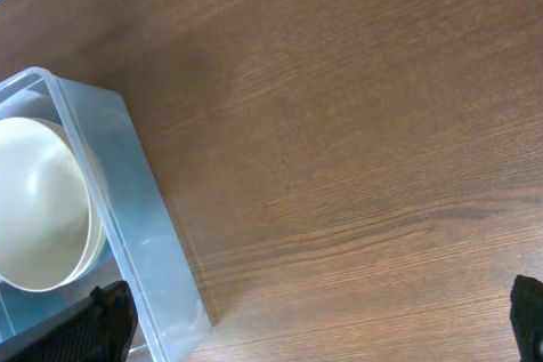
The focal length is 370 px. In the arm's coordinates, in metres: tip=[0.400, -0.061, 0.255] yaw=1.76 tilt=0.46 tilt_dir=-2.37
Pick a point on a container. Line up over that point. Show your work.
Container: at (40, 96)
Going straight down, the gripper lands at: (388, 190)
Gap right in the picture ≈ -0.319 m
Gap up in the picture ≈ 0.087 m
Picture right, in the arm's axes = (cos(yaw), sin(yaw)) = (cos(1.76), sin(1.76)) = (-0.188, 0.982)
Picture up, in the arm's axes = (-sin(yaw), cos(yaw)) = (-0.982, -0.188)
Move = gap right × picture right + gap up × picture up = -0.319 × (-0.188, 0.982) + 0.087 × (-0.982, -0.188) = (-0.025, -0.330) m
Goal = tip + move = (0.400, -0.061) + (-0.025, -0.330) = (0.375, -0.391) m
Length of the move = √((-0.025)² + (-0.330)²) = 0.331 m
Already lined up (within 0.02 m)? 0.331 ≥ 0.02, so no
